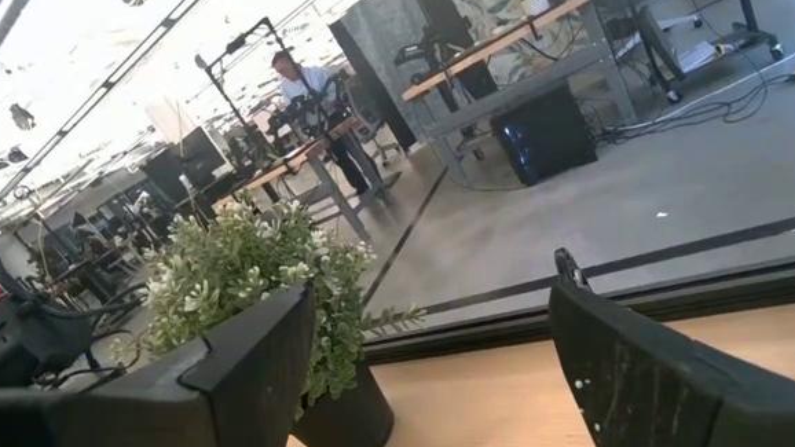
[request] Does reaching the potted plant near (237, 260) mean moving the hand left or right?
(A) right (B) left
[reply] B
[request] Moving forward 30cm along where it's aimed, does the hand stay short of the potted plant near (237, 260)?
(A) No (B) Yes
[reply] A
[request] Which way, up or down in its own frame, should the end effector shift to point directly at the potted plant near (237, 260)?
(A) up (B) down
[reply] B
